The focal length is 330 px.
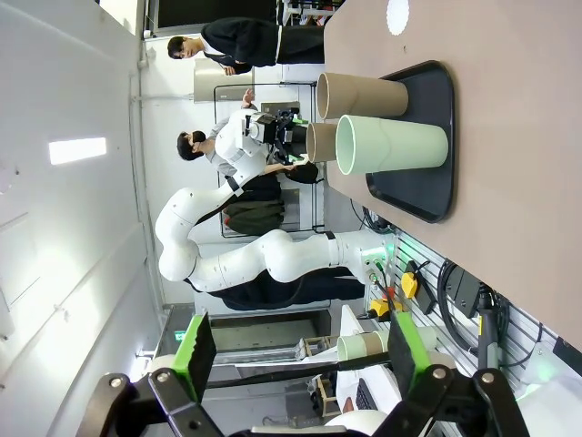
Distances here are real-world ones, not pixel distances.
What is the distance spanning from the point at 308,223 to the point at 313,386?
7.537 feet

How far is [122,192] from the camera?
3812mm

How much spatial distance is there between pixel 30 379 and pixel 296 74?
4289mm

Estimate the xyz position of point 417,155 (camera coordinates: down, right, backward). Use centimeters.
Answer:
(-10.4, 18.2, -45.1)

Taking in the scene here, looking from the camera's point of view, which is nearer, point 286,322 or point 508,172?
point 508,172

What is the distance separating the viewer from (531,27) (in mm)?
245

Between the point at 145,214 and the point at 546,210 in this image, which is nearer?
the point at 546,210

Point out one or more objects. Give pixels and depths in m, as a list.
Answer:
- mint cup (391, 145): 0.433 m

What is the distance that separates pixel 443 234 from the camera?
496 millimetres

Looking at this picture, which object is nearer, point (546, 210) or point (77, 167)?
point (546, 210)

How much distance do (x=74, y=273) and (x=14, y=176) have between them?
1.138m

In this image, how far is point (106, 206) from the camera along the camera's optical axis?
11.073 feet

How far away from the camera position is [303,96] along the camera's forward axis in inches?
168.33

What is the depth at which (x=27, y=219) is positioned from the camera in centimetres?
191.2

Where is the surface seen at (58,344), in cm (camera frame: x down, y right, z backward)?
(96.8, -193.3, -211.3)

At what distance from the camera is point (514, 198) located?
1.088ft

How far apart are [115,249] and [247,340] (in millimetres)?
2470

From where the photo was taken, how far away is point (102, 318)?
296.0cm
